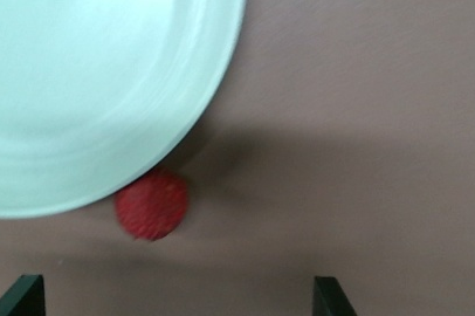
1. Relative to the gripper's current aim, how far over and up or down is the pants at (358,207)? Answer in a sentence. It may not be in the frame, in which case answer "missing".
missing
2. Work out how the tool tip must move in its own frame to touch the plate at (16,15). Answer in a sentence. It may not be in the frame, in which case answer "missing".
My fingers reach the plate at (16,15) once I move 7.2 centimeters to the left, 10.2 centimeters up and 3.8 centimeters forward.
